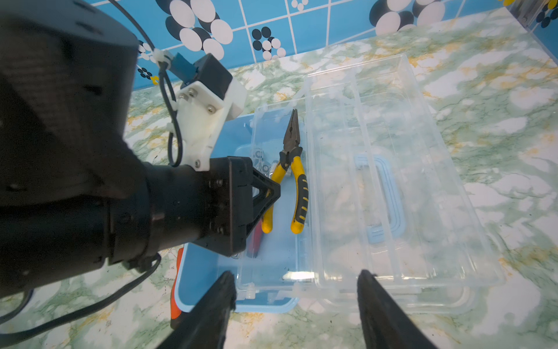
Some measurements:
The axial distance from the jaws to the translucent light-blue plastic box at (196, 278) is 10.9 cm.
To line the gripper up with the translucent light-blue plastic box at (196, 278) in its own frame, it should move 12.7 cm to the left and 14.9 cm down.
